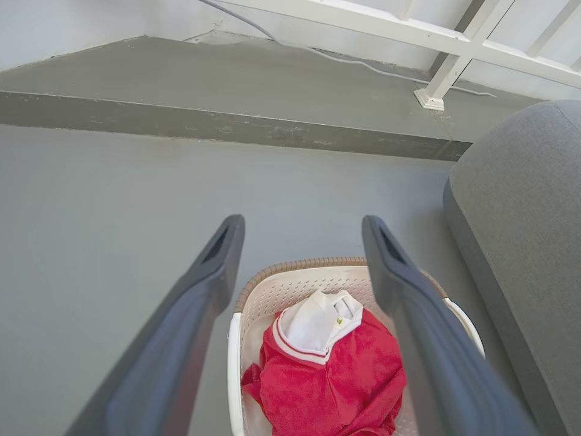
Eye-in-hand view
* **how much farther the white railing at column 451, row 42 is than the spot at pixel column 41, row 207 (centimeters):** 18.1
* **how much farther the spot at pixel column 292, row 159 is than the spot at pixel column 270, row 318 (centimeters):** 24.7
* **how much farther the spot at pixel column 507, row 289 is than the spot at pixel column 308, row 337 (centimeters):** 8.7
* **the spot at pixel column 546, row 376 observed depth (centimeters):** 39.5
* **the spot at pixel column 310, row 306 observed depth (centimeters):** 39.9
